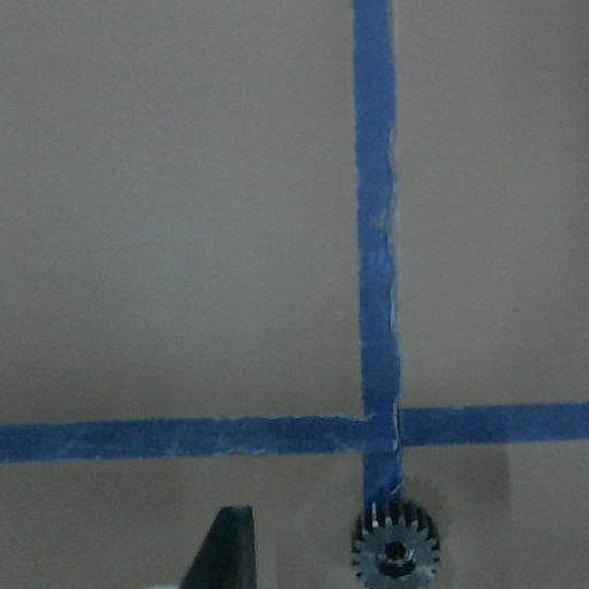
Could you estimate how far the bearing gear is from the camera? A rough figure will do.
Answer:
16 centimetres.
